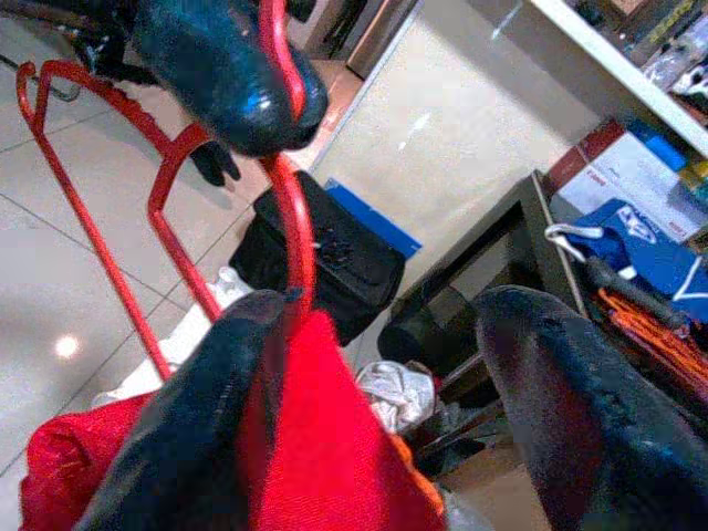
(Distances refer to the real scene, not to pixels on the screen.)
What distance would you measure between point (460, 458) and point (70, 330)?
2.888 ft

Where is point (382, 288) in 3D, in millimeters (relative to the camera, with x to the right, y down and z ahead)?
(82, 79, 1273)

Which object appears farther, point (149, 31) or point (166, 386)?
point (149, 31)

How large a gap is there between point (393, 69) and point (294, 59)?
1219mm

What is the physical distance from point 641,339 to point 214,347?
918 millimetres

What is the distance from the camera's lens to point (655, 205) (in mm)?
1140

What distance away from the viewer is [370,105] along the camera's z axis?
1310 mm

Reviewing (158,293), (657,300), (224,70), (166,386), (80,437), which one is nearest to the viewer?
(166,386)

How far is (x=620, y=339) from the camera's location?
78.6 centimetres

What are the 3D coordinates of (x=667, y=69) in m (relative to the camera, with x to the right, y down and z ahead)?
(0.756, -0.461, 1.067)

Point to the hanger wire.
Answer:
[290, 211]

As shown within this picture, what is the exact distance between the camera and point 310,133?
128mm

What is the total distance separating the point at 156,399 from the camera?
0.062 meters

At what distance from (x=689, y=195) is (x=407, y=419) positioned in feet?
2.945

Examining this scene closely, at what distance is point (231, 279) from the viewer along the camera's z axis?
1225 millimetres

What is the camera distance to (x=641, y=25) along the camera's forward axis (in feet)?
3.429

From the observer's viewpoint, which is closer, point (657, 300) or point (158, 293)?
point (657, 300)

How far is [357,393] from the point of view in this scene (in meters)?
0.106
